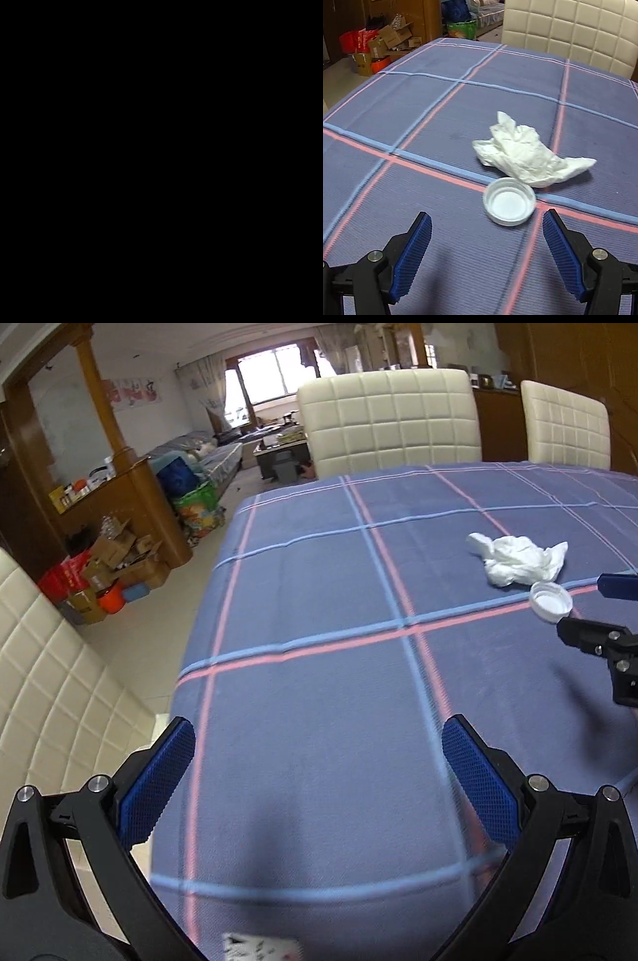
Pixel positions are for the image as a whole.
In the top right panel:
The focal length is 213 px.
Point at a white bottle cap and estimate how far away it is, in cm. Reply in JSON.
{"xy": [509, 206], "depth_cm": 16.4}
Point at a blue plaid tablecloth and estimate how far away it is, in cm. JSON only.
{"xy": [453, 118], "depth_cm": 24.3}
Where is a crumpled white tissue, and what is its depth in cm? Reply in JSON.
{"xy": [530, 151], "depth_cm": 17.1}
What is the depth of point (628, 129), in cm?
24.7
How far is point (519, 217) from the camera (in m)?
0.157
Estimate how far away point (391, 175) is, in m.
0.184
